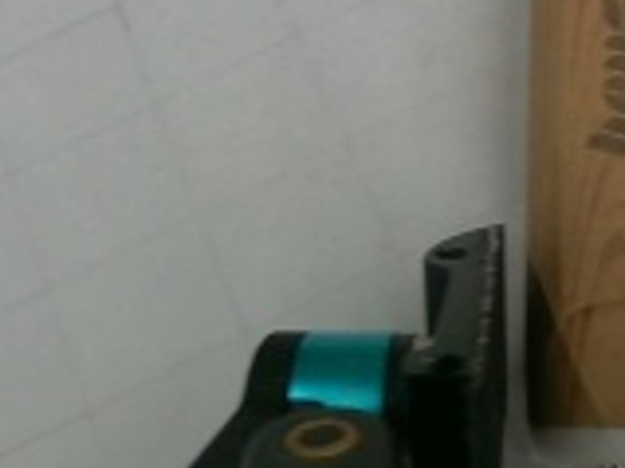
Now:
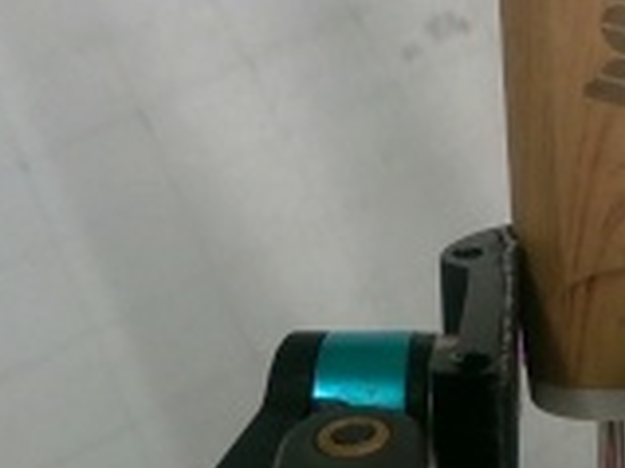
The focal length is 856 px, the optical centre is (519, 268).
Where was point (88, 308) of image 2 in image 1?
[43, 258]
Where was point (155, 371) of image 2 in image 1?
[119, 342]
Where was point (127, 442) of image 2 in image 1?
[81, 433]
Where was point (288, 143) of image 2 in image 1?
[299, 44]
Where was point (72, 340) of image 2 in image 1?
[22, 298]
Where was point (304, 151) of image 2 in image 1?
[319, 54]
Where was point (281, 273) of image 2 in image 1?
[282, 216]
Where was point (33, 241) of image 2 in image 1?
out of view
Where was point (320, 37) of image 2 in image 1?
out of view
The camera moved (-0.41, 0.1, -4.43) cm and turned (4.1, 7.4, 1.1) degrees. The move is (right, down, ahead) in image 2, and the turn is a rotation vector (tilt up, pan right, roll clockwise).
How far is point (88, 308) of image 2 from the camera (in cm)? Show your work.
In image 1: (43, 258)
Lens distortion: small
With the camera's turn undone = (43, 258) rotated by (-4.1, -7.4, -1.1) degrees = (-115, 332)
Shift in x = -115 − 88 = -203 px
Pixels from centre = -115 − 519 = -634 px
Depth = (focal length × move right − pixels from centre × move ahead) ÷ shift = (856 × (-0.41) − (-634) × (-4.43)) ÷ (-203) = (-350.96 − 2808.62) ÷ (-203) = -3159.58 ÷ (-203) = 15.6 cm
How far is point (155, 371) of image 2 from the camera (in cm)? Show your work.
In image 1: (119, 342)
Lens distortion: small
With the camera's turn undone = (119, 342) rotated by (-4.1, -7.4, -1.1) degrees = (-28, 422)
Shift in x = -28 − 155 = -183 px
Pixels from centre = -28 − 519 = -547 px
Depth = (focal length × move right − pixels from centre × move ahead) ÷ shift = (856 × (-0.41) − (-547) × (-4.43)) ÷ (-183) = (-350.96 − 2423.21) ÷ (-183) = -2774.17 ÷ (-183) = 15.2 cm
